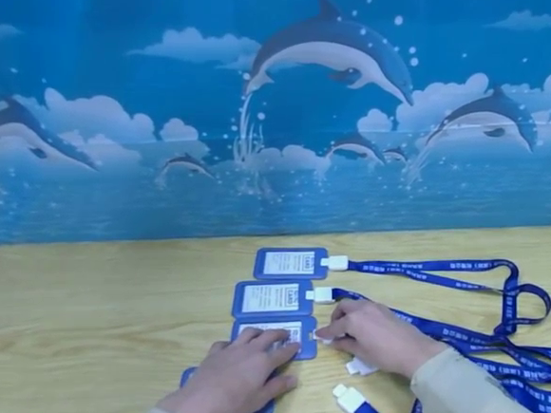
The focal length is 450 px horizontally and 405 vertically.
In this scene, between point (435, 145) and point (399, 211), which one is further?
point (399, 211)

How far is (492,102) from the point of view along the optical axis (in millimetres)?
533

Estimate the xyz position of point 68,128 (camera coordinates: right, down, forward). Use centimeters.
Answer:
(-24.3, -10.5, 58.2)

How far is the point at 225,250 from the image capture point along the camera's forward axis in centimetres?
73.6

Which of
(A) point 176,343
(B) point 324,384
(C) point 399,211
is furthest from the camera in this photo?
(C) point 399,211

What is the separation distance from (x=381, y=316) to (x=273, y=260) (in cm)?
24.6

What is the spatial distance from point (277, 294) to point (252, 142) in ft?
0.796

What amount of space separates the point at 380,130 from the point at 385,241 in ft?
0.779

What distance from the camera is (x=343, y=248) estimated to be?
0.716 m

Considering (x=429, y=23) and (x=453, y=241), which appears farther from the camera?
(x=453, y=241)

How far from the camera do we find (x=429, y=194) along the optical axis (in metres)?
0.665

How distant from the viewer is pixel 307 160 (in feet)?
2.028

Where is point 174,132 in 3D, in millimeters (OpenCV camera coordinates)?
(-122, -101, 581)

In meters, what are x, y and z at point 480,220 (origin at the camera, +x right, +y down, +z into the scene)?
(0.345, 0.028, 0.720)

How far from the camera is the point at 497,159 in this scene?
60.7 cm

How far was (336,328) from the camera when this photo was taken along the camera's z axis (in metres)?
0.544

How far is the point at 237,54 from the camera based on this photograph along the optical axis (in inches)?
19.43

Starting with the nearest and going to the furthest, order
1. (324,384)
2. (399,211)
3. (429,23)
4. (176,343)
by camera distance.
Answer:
(429,23) → (324,384) → (176,343) → (399,211)

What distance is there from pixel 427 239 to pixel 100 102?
0.516 metres

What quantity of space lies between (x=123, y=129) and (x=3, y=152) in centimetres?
17.8

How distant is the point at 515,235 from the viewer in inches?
27.98

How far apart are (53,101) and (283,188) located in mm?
302

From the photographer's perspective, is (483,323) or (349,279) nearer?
(483,323)
